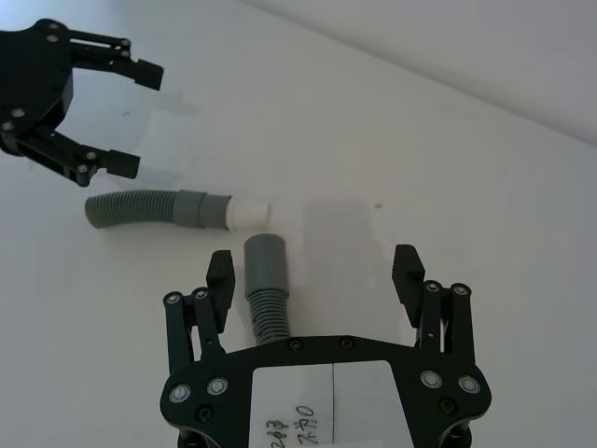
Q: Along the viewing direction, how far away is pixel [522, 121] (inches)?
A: 12.5
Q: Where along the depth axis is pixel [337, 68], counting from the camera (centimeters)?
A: 36.7
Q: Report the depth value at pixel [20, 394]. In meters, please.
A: 0.229
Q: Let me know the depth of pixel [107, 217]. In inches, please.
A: 10.6
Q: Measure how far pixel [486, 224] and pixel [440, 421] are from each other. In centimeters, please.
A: 20.8
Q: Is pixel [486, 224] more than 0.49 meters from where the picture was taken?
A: No.
